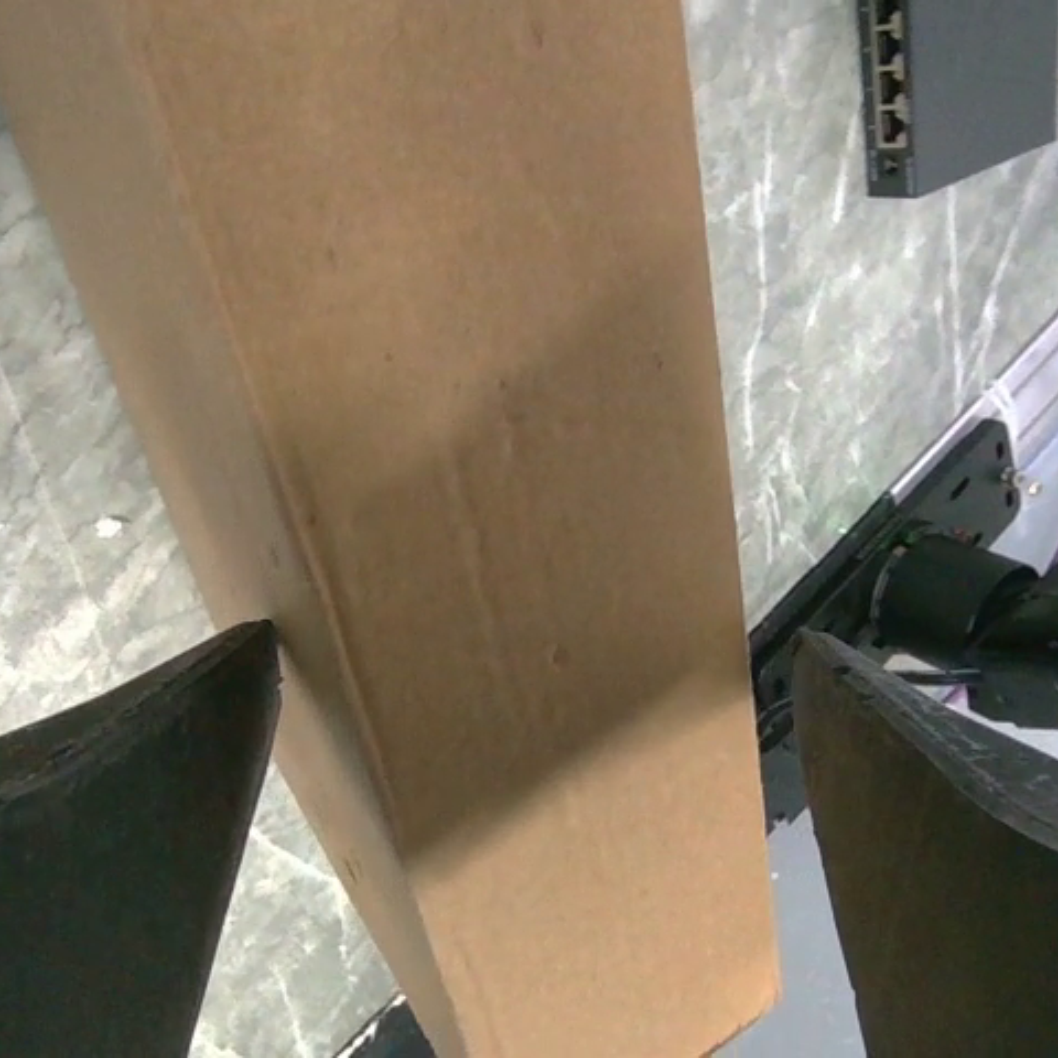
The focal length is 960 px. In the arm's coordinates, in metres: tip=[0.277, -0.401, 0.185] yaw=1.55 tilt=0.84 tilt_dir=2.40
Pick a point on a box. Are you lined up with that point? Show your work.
Box: pixel (479, 441)
Spot straight below the gripper: (533, 646)
Gap right in the image ≈ -0.017 m
Gap up in the image ≈ 0.037 m
Image right, in the arm's axes = (cos(yaw), sin(yaw)) = (cos(1.55), sin(1.55)) = (0.021, 1.000)
Image up, in the arm's axes = (-sin(yaw), cos(yaw)) = (-1.000, 0.021)
Move = gap right · image right + gap up · image up = -0.017 · (0.021, 1.000) + 0.037 · (-1.000, 0.021) = (-0.037, -0.016) m
Target = tip + move = (0.277, -0.401) + (-0.037, -0.016) = (0.240, -0.417) m
Length of the move = √((-0.037)² + (-0.016)²) = 0.040 m
Lined up (within 0.02 m)? 0.040 ≥ 0.02, so no
